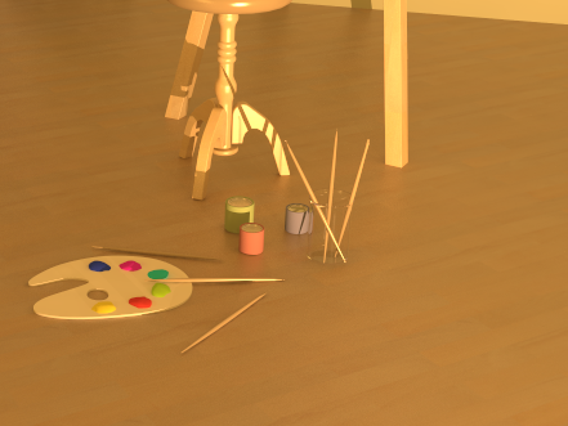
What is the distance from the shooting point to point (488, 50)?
4.46m

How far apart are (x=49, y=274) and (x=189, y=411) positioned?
0.63m

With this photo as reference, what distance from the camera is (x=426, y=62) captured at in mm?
4288

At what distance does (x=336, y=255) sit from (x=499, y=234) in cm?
47

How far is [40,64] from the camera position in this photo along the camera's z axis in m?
4.07

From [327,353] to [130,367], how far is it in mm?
407

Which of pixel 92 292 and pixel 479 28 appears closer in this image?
pixel 92 292

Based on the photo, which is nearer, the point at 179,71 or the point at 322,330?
the point at 322,330

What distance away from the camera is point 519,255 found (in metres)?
2.83

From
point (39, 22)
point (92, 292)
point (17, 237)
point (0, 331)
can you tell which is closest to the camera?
point (0, 331)

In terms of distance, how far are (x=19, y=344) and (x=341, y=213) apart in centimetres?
81

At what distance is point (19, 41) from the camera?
434 cm

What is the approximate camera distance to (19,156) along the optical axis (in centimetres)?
326

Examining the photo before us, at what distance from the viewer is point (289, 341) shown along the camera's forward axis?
7.86 feet

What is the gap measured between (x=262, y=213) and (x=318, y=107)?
877 mm

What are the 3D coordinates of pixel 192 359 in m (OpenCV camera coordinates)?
(-0.19, 0.30, 2.31)

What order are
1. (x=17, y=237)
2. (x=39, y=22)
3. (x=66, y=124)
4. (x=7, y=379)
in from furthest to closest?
(x=39, y=22), (x=66, y=124), (x=17, y=237), (x=7, y=379)

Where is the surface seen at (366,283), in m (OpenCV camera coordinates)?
(0.19, 0.16, 2.65)

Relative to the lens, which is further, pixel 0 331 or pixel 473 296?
pixel 473 296

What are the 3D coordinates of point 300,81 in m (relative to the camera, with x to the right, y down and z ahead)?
(0.06, -0.46, 4.02)

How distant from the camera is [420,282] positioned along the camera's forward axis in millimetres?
2674

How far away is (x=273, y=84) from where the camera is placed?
3975 millimetres

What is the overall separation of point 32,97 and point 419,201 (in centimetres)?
140
